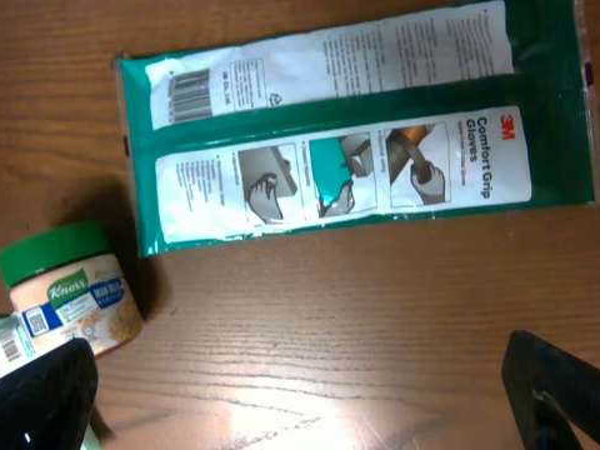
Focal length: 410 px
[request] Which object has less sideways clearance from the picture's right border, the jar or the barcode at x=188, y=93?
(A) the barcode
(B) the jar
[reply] (A) the barcode
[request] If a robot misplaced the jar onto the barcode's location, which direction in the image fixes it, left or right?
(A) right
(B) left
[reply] (B) left
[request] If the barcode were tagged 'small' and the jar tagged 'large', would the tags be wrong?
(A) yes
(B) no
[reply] (B) no
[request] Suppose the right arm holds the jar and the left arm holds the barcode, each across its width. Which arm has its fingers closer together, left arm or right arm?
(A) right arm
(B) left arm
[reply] (B) left arm
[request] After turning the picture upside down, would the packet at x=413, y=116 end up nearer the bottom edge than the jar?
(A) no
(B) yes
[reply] (B) yes
